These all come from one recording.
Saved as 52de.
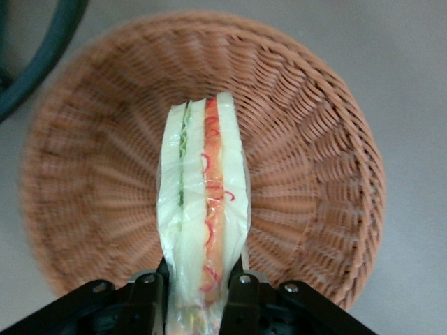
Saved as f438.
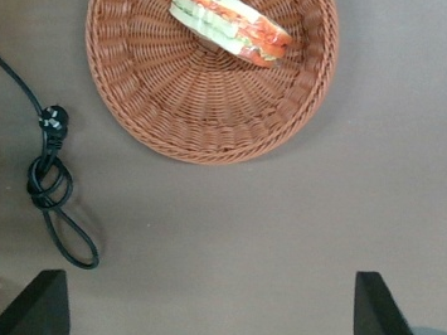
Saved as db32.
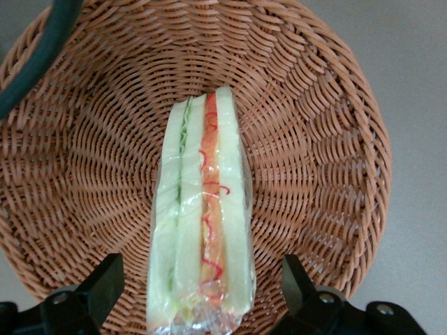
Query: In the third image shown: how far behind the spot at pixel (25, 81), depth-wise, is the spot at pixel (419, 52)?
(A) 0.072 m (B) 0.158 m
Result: A
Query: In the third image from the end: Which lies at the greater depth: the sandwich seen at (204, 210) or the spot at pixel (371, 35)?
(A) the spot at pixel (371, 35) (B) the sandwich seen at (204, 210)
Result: A
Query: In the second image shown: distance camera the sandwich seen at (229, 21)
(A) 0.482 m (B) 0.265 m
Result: A
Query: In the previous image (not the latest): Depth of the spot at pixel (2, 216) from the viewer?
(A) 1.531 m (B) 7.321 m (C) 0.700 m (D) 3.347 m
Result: C
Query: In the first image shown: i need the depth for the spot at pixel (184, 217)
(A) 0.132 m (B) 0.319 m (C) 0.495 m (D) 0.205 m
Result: A
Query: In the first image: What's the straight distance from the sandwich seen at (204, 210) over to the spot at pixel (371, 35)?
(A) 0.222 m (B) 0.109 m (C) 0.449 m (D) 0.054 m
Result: A
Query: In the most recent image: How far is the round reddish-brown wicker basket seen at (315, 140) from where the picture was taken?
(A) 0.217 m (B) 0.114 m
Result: A
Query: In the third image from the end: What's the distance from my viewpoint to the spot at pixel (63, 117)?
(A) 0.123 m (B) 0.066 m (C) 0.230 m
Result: C
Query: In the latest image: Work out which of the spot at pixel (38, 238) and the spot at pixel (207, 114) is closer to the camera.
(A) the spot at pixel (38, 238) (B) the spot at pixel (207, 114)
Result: B
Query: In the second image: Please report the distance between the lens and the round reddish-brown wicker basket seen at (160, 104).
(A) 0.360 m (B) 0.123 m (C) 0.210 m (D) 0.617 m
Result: D
